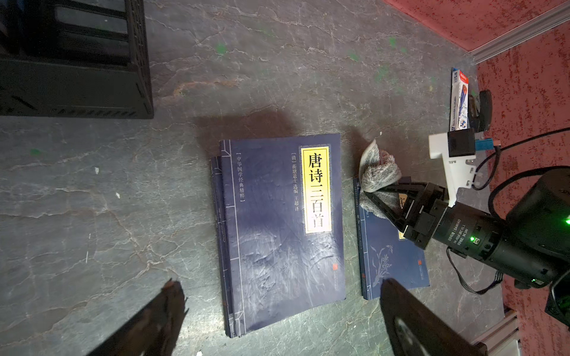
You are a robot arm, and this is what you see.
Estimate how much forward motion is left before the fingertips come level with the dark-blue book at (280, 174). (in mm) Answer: 135 mm in the pointing direction.
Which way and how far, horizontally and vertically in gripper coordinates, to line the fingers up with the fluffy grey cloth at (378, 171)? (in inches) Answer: The sideways and vertical offset from the gripper's axis to the fluffy grey cloth at (378, 171) is 5.7 in to the right and 1.7 in down.
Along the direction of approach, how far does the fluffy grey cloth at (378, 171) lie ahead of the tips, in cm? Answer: About 21.1 cm.
